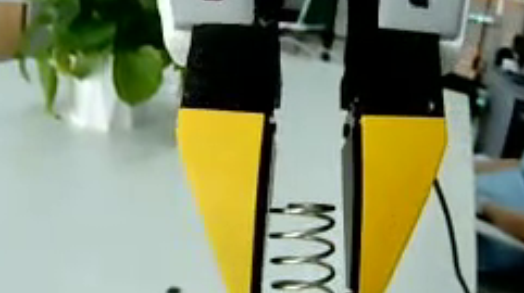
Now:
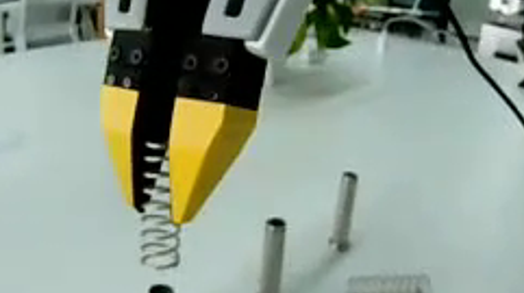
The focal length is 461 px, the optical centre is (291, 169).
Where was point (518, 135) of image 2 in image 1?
hidden
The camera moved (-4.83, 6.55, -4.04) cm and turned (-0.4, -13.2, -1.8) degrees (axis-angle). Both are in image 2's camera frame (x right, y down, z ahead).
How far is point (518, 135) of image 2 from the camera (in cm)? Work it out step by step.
Same point in image 1: hidden, so can't triangulate
Estimated depth: about 69.6 cm
